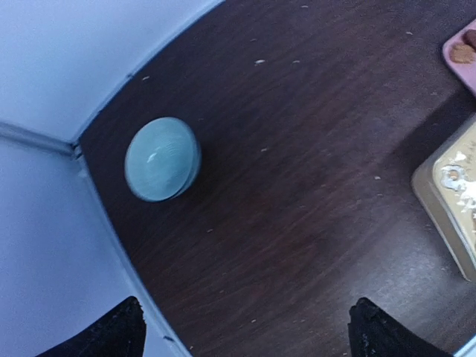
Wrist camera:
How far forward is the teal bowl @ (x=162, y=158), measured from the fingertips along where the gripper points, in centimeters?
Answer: 26.5 cm
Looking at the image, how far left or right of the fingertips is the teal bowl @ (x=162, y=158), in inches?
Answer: left 4.8 in
